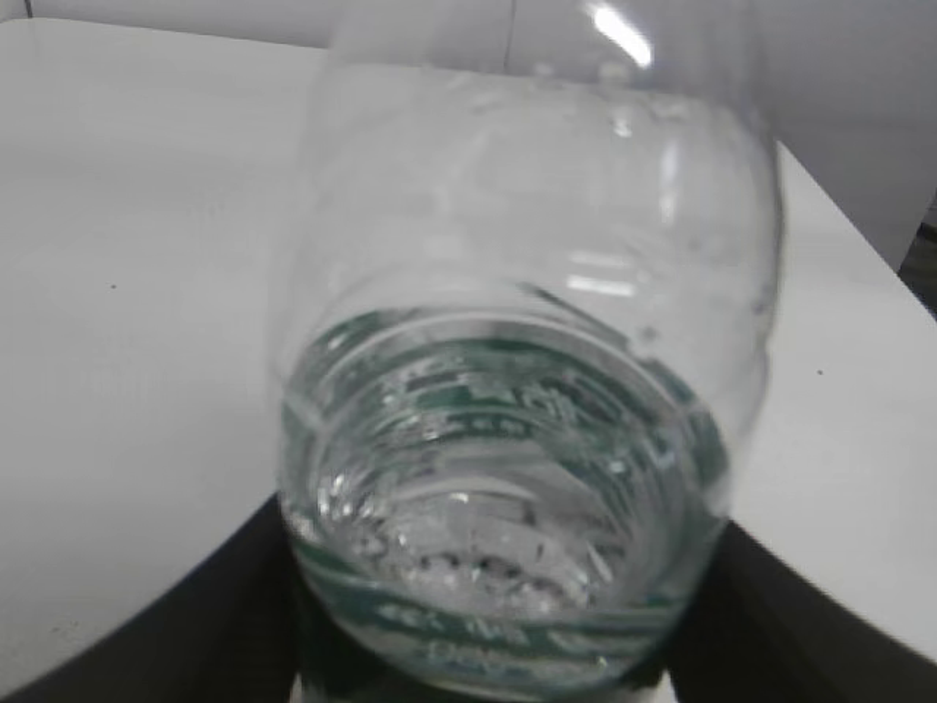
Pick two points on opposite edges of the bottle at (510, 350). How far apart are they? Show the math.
True size ≈ 18.5 cm
Edge pixels: (271, 350), (764, 350)
Size in the image = 764 − 271 = 493 px
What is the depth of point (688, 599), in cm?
10.1
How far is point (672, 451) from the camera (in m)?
0.224
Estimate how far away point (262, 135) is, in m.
0.417
